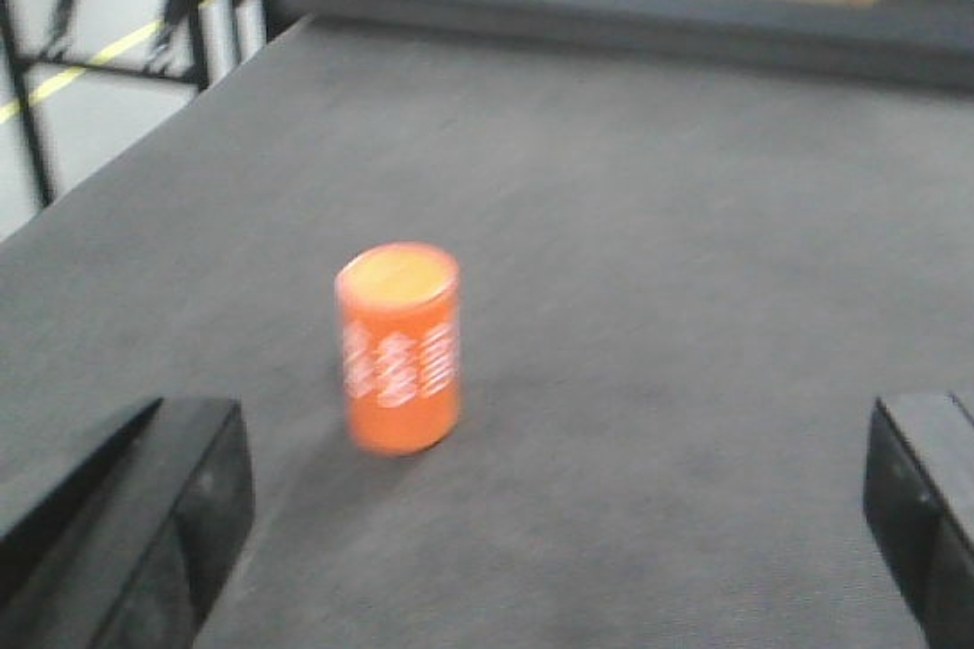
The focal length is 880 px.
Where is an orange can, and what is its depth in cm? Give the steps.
Position in the image: (397, 349)
Endpoints: (397, 244), (397, 453)
Size in the image = 453 − 244 = 209 px
True size ≈ 9.0 cm
Depth = focal length × true size ÷ size in the image = 880 × 9.0 ÷ 209 = 37.9 cm
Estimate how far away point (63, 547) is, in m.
0.086
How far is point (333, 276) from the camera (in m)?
0.510
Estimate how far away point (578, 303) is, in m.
0.499
